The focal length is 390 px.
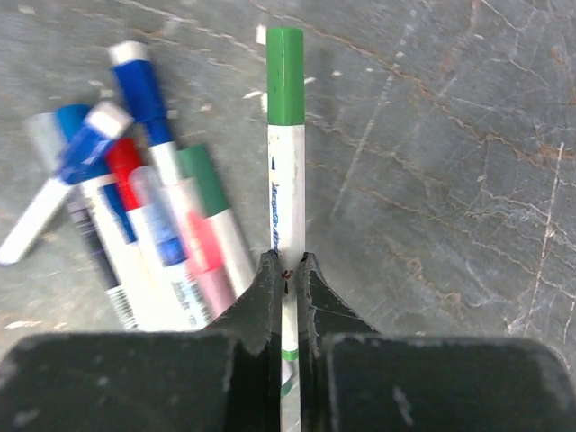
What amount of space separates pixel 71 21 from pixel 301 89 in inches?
4.40

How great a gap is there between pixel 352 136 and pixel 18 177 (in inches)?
6.28

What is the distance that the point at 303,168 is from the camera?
0.439 ft

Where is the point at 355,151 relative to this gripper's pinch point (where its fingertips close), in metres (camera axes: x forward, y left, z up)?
(0.010, -0.026, 0.044)

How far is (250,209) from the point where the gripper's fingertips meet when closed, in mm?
36

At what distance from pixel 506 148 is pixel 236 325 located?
0.419 ft

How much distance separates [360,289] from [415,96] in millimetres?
85

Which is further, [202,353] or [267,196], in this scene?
[267,196]

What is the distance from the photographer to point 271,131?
13.1 centimetres

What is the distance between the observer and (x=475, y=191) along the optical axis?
0.155 metres

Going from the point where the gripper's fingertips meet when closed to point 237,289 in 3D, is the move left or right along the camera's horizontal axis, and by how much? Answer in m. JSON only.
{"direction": "left", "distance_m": 0.025}

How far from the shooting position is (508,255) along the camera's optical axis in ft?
0.523

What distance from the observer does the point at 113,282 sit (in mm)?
184

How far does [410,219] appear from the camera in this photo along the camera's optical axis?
16.2cm

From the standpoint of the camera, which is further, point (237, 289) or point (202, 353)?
point (237, 289)

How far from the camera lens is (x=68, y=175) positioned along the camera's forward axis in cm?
15.8

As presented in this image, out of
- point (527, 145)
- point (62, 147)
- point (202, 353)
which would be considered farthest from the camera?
point (62, 147)

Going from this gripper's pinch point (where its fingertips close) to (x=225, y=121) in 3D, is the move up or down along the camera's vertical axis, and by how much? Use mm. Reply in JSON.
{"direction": "up", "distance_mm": 57}

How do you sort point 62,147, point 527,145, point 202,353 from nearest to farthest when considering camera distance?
point 202,353
point 527,145
point 62,147

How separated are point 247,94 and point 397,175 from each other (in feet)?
0.229

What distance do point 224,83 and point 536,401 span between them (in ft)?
0.509

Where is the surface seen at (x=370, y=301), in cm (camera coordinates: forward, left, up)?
(17.4, -3.7, -3.8)

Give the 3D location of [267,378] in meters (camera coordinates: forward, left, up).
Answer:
(0.049, 0.003, -0.020)

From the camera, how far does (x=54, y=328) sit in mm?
208

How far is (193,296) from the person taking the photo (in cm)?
17.7

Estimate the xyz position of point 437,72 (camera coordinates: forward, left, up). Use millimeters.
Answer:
(147, -57, 55)
